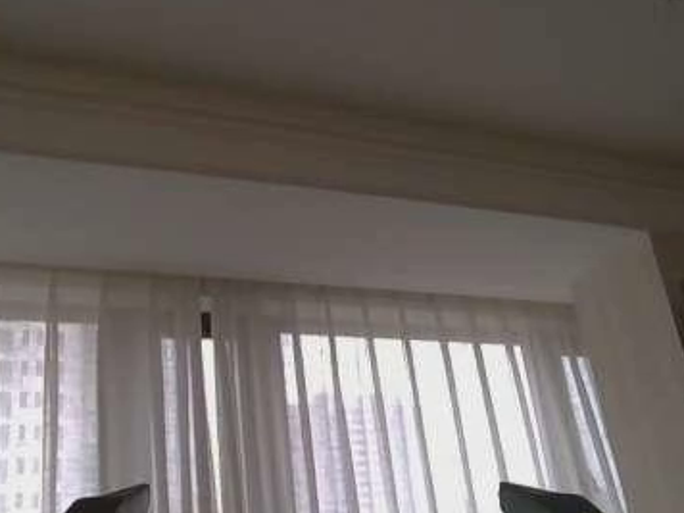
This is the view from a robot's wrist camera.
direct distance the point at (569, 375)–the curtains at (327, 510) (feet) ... 4
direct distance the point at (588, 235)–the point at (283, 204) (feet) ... 4
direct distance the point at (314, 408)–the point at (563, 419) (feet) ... 4
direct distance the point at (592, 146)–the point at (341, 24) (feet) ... 4
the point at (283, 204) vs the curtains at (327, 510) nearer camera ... point at (283, 204)
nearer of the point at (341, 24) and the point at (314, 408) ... point at (341, 24)
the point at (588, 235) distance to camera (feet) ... 9
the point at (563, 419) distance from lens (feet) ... 11
